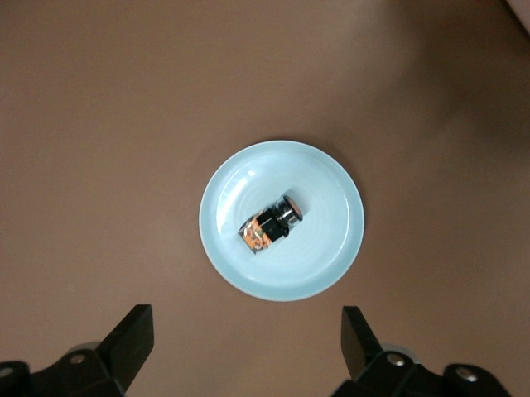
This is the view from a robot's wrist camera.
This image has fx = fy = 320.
- Please report the left/right offset of the light blue plate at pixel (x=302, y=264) from the gripper. [m] Number only. Positive means left.
= -0.052
- What is the depth gap between the gripper fingertips and the light blue plate, along the approach direction only? [m] Number only.
= 0.217
